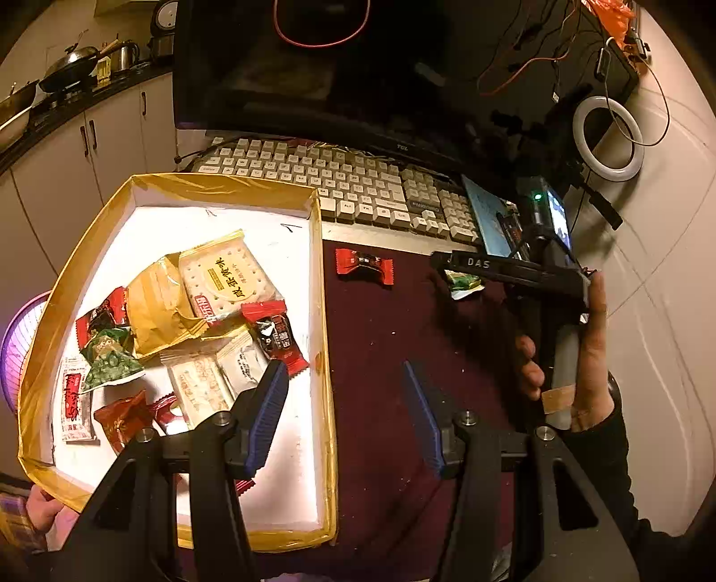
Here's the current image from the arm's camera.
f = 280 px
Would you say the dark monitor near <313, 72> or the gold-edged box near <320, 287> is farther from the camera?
The dark monitor
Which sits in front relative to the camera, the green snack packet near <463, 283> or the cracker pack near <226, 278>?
The cracker pack
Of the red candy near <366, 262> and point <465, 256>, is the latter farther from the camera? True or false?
False
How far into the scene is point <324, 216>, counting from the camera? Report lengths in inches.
12.8 in
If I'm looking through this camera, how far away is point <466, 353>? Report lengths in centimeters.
26.1 cm
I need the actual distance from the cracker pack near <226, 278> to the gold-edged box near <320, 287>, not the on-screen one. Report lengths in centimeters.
7.8 cm
